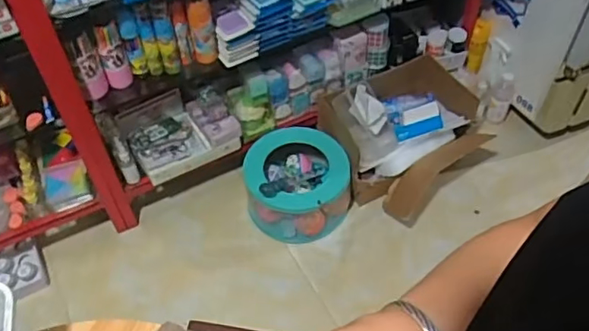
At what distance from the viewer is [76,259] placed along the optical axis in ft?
4.94

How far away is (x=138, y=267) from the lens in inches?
58.65

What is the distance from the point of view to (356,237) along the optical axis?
155.7 centimetres

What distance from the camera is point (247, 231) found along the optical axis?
1540 millimetres

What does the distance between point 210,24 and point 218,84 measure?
1.033ft

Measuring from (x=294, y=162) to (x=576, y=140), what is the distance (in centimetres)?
91.0

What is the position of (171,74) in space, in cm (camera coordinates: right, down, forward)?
(-29.5, -22.0, 135.3)

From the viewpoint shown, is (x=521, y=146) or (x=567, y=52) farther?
(x=521, y=146)

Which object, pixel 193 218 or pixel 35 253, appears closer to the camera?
pixel 35 253

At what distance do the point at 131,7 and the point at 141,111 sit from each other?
42.1cm

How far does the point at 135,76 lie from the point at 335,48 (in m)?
0.56

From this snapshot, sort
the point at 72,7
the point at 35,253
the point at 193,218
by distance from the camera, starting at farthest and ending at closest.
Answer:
the point at 193,218
the point at 35,253
the point at 72,7

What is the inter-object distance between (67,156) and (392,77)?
0.94 meters

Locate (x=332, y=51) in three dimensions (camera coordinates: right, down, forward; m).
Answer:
(0.105, -0.318, 1.566)

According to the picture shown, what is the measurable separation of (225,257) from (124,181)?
33.6cm

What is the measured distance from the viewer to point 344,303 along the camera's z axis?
1470 mm

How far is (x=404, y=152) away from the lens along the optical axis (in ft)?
5.21

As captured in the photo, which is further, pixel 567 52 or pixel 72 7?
pixel 567 52

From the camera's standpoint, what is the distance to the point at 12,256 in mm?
1486

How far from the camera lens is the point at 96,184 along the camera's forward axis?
1.44 metres

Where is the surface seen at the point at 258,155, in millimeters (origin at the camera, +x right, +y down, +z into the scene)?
(-98, -28, 1534)

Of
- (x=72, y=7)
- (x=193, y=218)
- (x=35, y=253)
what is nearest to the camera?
(x=72, y=7)

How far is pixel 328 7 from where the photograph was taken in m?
1.38
